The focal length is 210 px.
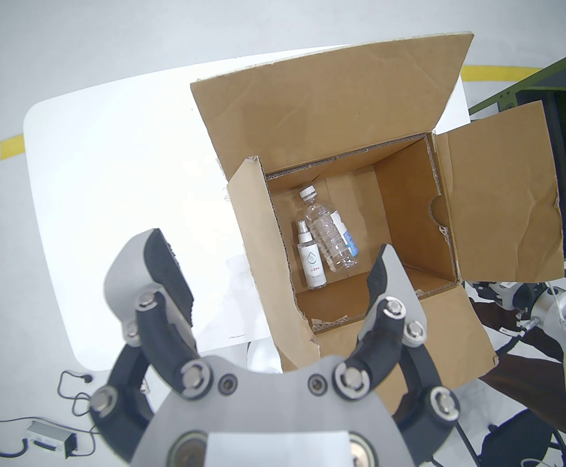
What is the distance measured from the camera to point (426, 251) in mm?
366

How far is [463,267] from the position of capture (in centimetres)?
31.2

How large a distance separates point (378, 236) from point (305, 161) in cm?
27.2

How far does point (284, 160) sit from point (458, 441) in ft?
6.80

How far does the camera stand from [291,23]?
3.316ft

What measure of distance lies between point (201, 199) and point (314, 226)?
9.32 inches

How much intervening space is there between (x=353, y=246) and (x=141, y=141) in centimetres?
46.8

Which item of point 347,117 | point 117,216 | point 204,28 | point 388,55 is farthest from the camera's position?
point 204,28

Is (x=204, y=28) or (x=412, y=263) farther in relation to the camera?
(x=204, y=28)

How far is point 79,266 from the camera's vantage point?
1.376 ft

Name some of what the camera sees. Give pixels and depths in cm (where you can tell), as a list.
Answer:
- water bottle (328,234)
- box (410,213): 38.3 cm
- spray bottle (312,260): 41.5 cm

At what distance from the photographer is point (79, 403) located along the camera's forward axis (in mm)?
995

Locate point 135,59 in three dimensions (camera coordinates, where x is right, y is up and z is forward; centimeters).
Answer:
(-68.3, 85.2, 95.6)

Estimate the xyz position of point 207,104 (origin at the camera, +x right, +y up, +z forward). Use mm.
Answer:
(-65, 125, 197)

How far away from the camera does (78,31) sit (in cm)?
92.2

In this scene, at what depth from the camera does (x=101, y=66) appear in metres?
0.94

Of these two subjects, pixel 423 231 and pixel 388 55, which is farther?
pixel 423 231

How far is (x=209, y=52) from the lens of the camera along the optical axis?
0.99 m
